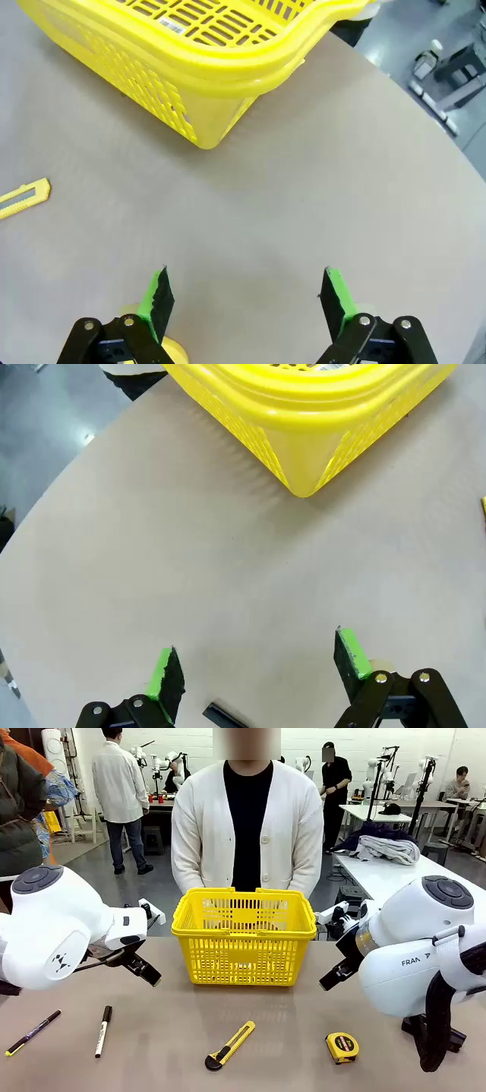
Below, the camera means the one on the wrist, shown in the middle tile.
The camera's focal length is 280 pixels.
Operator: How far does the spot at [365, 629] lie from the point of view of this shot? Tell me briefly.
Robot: I'd say 22.3 centimetres.
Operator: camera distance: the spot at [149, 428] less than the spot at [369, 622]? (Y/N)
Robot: N.
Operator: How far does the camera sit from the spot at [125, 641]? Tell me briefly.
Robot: About 25.8 centimetres.
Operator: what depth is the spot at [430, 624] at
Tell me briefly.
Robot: Around 21.3 centimetres.
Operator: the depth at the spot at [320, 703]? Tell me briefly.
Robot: 21.9 centimetres from the camera.
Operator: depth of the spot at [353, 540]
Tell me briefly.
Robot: 23.7 centimetres, roughly.
